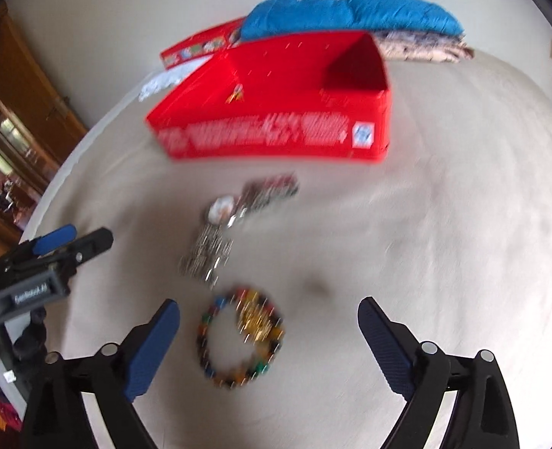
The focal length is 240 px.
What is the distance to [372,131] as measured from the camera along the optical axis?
6.39 inches

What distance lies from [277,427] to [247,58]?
1.534 ft

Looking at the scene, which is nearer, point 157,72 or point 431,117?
point 431,117

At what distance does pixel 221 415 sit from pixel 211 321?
0.068 meters

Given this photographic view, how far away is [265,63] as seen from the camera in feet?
1.089

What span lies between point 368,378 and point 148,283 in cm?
18.4

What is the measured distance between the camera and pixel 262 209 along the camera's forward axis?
0.189 meters

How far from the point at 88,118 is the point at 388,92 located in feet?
5.574

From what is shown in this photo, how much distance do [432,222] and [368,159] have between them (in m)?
0.077

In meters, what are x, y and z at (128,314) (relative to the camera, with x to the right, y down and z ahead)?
(-0.129, 0.078, 0.165)

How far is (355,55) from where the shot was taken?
27.6 centimetres

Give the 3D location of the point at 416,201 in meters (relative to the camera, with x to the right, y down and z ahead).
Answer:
(0.109, -0.019, 0.158)

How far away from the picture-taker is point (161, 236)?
0.664ft

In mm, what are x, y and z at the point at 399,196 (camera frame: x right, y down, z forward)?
(97, -23, 164)

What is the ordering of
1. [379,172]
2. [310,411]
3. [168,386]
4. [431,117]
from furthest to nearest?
[431,117] → [379,172] → [168,386] → [310,411]

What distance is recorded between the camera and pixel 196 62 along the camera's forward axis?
1.477 feet

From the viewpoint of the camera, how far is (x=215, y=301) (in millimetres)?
155

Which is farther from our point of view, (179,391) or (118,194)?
(118,194)

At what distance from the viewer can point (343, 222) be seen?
165 millimetres

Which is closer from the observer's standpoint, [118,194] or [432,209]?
[432,209]

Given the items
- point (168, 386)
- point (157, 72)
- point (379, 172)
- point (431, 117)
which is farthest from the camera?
point (157, 72)

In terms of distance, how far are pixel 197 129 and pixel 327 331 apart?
0.208 meters

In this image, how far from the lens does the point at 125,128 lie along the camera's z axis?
40.9 centimetres
